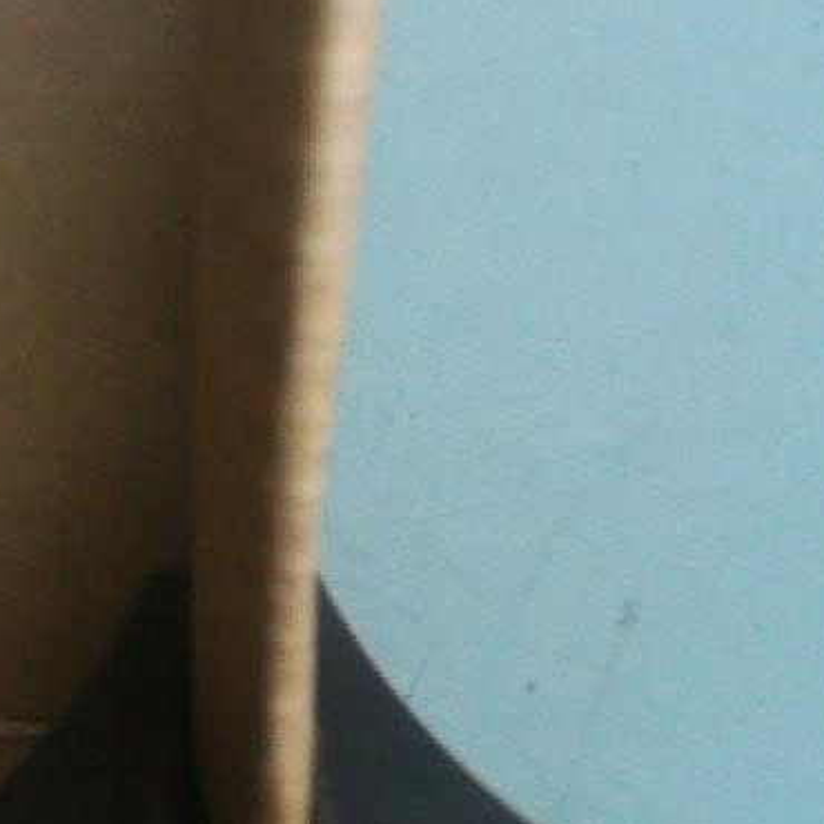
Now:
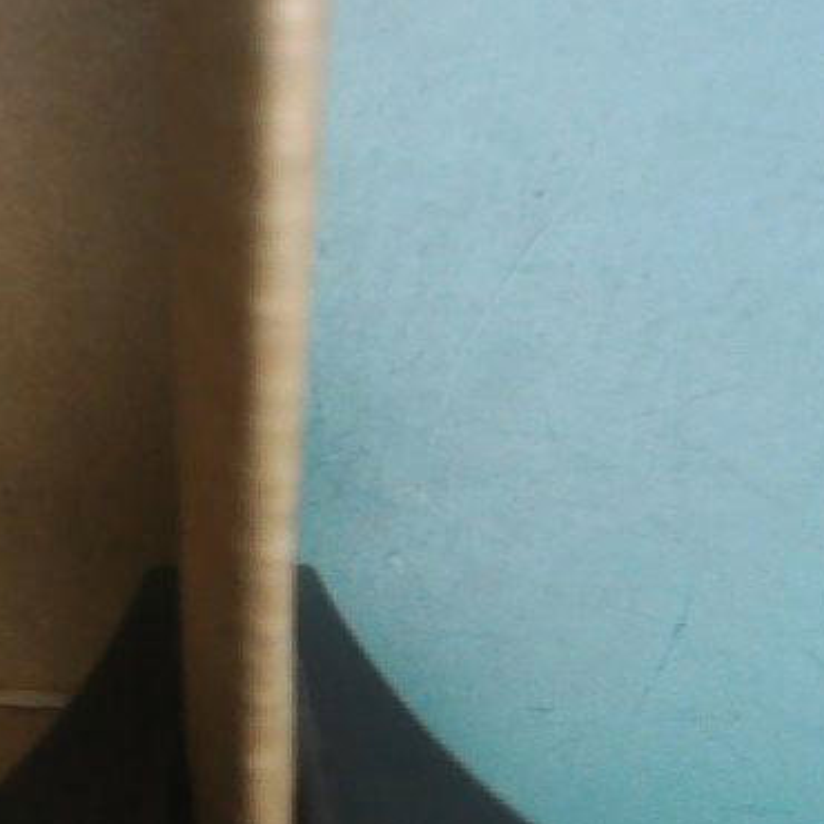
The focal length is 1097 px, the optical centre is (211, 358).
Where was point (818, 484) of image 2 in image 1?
[535, 594]
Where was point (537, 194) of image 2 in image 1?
[350, 342]
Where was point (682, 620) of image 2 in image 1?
[423, 686]
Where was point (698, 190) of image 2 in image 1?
[465, 360]
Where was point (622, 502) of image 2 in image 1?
[386, 583]
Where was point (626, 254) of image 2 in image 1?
[410, 397]
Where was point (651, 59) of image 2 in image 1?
[441, 263]
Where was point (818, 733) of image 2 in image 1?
[521, 800]
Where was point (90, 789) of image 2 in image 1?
on the gripper
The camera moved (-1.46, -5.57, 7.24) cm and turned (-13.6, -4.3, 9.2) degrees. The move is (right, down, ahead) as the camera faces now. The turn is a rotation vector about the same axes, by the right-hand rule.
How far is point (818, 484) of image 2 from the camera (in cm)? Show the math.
Same point in image 1: (535, 594)
Lens distortion: small
Without the rotation = (535, 594) rotated by (13.6, 4.3, -9.2) degrees = (634, 272)
Disparity in y = 272 - 484 = -212 px
Pixels from centre = 272 - 358 = -86 px
Depth = (focal length · move down - pixels from centre · move ahead) / disparity = (1097 · (-5.57) - (-86) · 7.24) / (-212) = (-6110.29 - (-622.64)) / (-212) = -5487.65 / (-212) = 25.9 cm
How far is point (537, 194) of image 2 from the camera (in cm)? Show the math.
Same point in image 1: (350, 342)
Lens distortion: small
Without the rotation = (350, 342) rotated by (13.6, 4.3, -9.2) degrees = (415, 44)
Disparity in y = 44 - 194 = -150 px
Pixels from centre = 44 - 358 = -314 px
Depth = (focal length · move down - pixels from centre · move ahead) / disparity = (1097 · (-5.57) - (-314) · 7.24) / (-150) = (-6110.29 - (-2273.36)) / (-150) = -3836.93 / (-150) = 25.6 cm
